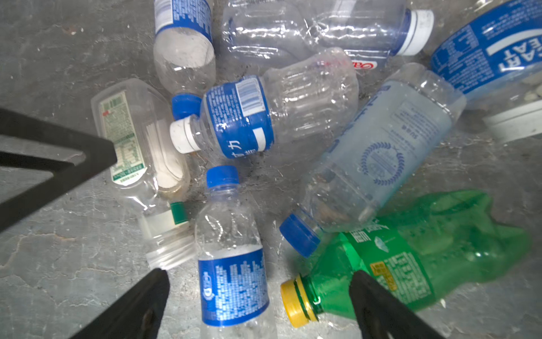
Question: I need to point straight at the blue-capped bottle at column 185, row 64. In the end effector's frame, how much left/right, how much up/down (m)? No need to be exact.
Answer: left 0.07, then up 0.09

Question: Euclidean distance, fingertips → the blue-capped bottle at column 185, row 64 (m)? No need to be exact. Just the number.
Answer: 0.18

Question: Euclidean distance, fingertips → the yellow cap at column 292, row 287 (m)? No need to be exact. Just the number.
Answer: 0.07

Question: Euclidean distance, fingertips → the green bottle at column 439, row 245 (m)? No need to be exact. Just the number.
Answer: 0.12

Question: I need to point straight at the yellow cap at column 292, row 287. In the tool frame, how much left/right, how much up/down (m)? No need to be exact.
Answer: right 0.03, then down 0.06

